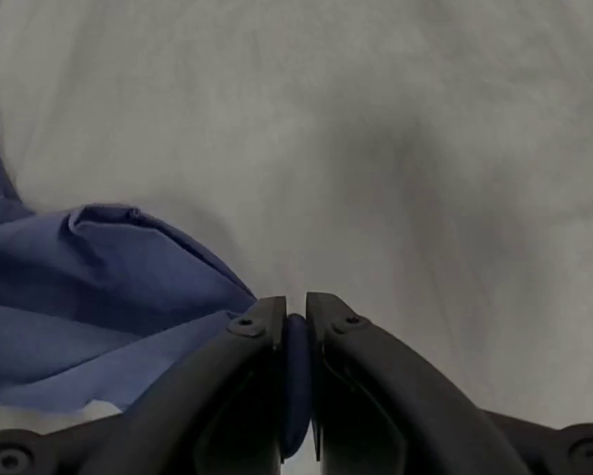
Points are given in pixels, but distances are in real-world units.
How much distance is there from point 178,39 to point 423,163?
154 millimetres

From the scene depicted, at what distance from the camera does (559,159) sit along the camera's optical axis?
149mm

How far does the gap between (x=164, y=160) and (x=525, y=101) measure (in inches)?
6.87

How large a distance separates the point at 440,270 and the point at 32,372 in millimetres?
191

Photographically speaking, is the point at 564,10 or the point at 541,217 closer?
the point at 541,217

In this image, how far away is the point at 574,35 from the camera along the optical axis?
163 mm

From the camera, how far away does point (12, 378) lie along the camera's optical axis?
0.163m

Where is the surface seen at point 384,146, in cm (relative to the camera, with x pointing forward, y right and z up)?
(16.4, 3.8, 3.8)

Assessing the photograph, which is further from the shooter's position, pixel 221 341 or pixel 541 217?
pixel 541 217

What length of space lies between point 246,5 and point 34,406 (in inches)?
9.64

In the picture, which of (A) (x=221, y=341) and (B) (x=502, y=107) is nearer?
(A) (x=221, y=341)

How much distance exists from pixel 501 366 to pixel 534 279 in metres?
0.036

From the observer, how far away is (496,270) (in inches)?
5.63

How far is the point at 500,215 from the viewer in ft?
0.485

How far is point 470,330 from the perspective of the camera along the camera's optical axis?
139 mm

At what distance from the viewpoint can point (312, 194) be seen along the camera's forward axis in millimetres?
164

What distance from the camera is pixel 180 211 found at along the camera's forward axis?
0.562 feet

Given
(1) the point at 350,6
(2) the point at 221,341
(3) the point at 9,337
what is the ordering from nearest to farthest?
(2) the point at 221,341 < (3) the point at 9,337 < (1) the point at 350,6

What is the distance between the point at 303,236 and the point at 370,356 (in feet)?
0.277

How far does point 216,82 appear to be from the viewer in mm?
188

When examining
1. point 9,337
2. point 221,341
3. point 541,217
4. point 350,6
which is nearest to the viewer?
point 221,341

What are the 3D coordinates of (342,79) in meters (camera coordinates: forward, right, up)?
(0.176, 0.022, 0.074)

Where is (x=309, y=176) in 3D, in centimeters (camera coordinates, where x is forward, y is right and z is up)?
(16.7, 0.5, 2.5)
